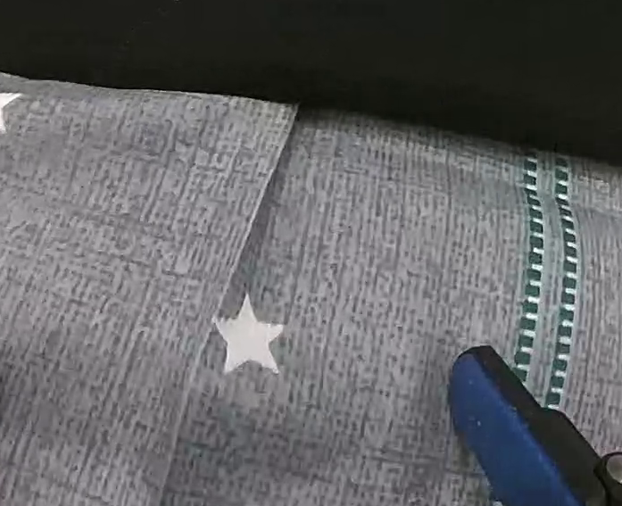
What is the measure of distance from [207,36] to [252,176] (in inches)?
1.62

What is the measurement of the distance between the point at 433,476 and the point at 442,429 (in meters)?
0.010

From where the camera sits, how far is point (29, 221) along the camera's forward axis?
11.4 cm

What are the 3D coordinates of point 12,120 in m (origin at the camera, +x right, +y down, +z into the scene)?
(-0.074, -0.032, 0.120)

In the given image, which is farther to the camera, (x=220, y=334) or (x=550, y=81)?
(x=550, y=81)

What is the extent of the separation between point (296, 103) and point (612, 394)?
0.109m

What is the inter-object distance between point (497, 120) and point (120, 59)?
9.9 centimetres

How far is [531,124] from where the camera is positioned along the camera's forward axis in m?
0.137

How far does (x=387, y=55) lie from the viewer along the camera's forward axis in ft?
0.448

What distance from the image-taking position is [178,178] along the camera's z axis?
121 millimetres

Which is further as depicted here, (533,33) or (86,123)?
(533,33)

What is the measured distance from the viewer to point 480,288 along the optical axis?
4.98 inches

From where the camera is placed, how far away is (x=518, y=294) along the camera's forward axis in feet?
0.417

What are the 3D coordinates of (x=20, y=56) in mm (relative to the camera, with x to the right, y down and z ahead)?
(-76, -52, 125)

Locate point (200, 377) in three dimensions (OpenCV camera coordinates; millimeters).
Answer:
(-22, 26, 110)

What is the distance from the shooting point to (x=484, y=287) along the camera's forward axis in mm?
126

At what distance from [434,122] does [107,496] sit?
11.4 cm

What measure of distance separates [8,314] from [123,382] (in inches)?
1.18

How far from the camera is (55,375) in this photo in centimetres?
10.5

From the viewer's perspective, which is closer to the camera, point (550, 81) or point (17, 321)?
point (17, 321)

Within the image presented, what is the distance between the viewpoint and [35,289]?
11.0cm
